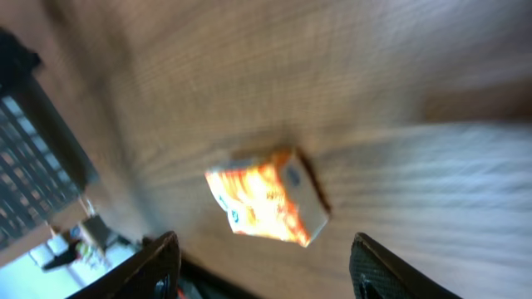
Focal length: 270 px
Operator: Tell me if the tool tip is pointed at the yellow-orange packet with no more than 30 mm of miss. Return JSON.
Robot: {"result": true}
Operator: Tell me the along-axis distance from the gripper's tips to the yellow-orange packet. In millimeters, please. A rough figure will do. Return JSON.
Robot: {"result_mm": 55}
